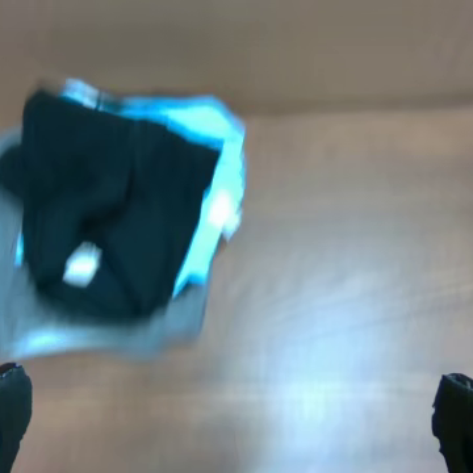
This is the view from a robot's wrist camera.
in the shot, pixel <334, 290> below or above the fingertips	above
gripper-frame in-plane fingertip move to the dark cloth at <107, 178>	11.7 cm left; 5.1 cm down
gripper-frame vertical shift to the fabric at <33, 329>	20.5 cm down
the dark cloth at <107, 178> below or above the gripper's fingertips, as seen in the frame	above
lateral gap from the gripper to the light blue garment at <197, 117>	4.2 cm left
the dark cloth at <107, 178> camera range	39.1 cm
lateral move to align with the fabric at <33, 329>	20.7 cm left
